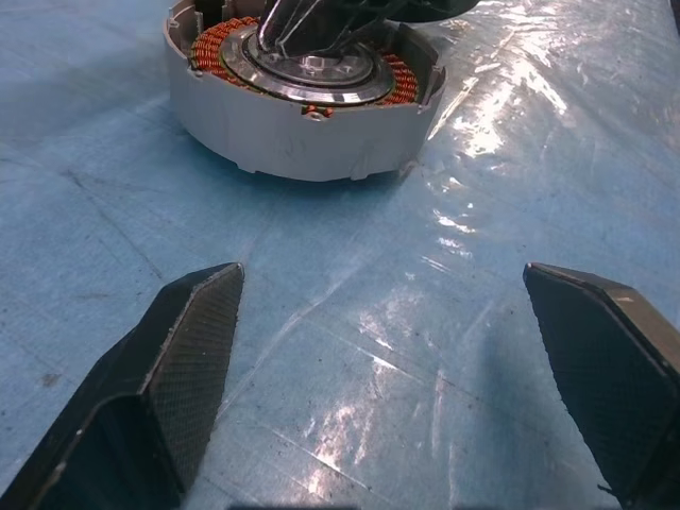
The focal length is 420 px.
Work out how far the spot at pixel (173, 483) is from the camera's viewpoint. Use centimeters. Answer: 6.7 cm.
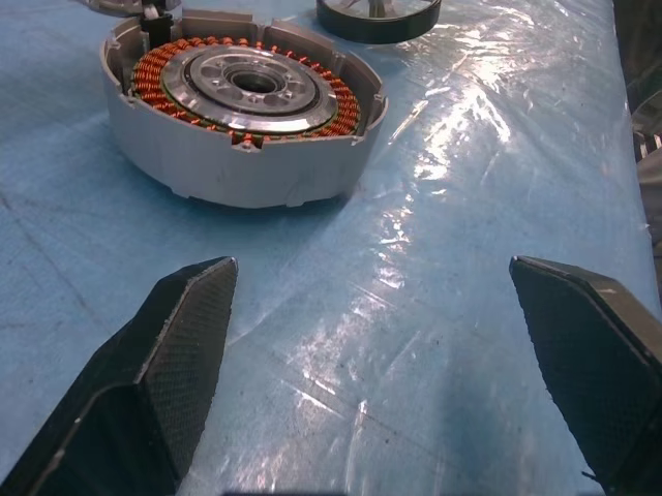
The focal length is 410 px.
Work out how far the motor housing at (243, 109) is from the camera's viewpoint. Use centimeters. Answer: 13.2 cm.
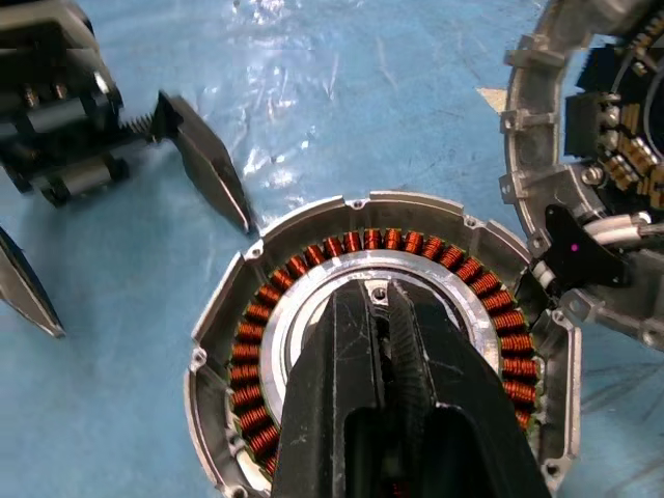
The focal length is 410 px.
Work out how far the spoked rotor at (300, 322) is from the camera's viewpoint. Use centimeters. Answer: 11.0 cm.
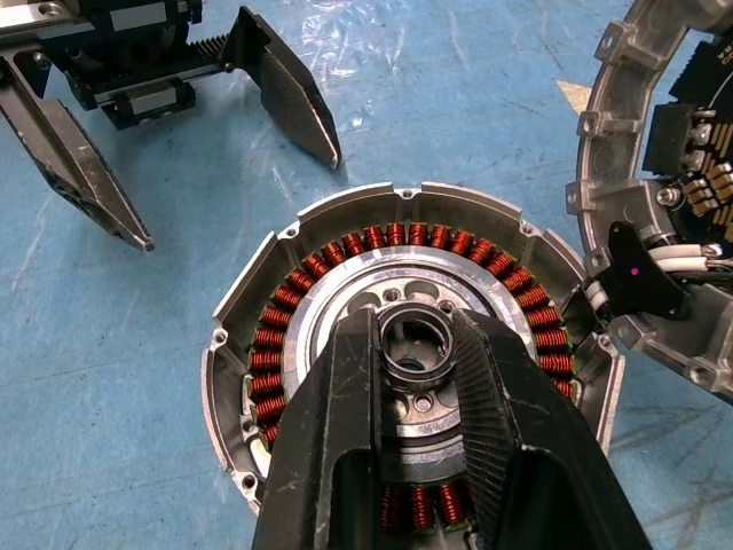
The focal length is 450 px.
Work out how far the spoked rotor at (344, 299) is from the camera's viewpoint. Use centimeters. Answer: 11.9 cm.
